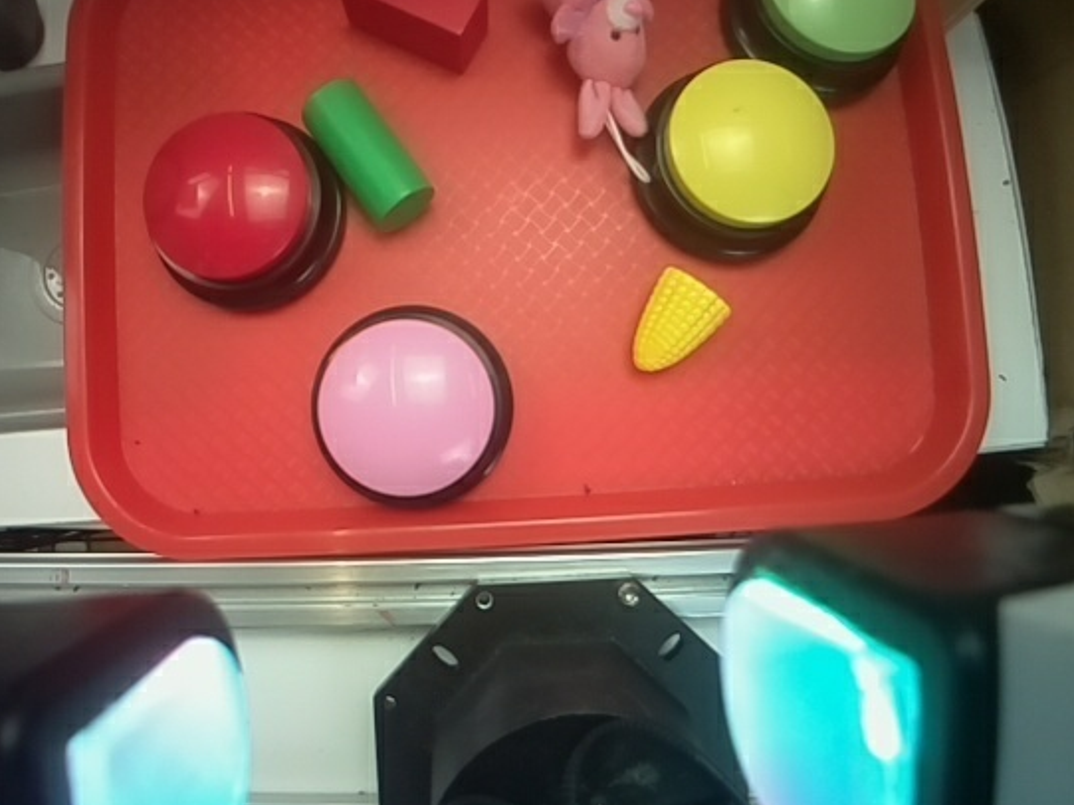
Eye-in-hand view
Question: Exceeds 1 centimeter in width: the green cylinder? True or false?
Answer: true

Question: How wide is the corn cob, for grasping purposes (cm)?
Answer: roughly 2.9 centimeters

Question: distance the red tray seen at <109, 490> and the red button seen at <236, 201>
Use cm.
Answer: roughly 13.6 centimeters

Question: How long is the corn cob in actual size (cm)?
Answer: roughly 4.4 centimeters

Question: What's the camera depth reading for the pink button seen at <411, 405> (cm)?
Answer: roughly 25.8 centimeters

